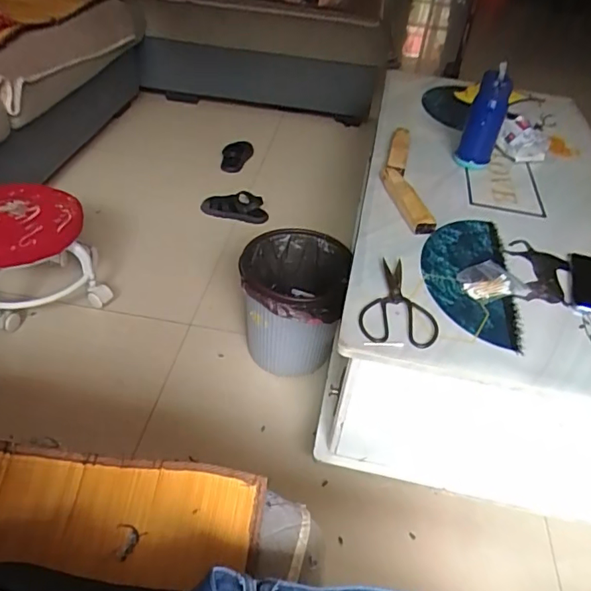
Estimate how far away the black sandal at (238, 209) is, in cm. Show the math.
Opposite edges: (201, 204), (268, 216)
True size across the view ~ 21.4 cm
Apparent size = sqrt((268 - 201)**2 + (216 - 204)**2) = 68 px
Focal length ~ 510 px
Distance from the camera = focal length * true size / apparent size = 510 * 21.4 / 68 = 160.5 cm
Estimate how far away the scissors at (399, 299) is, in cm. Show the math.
Opposite edges: (384, 258), (384, 343)
True size across the view ~ 13.4 cm
Apparent size = 343 - 258 = 85 px
Distance from the camera = focal length * true size / apparent size = 510 * 13.4 / 85 = 80.4 cm
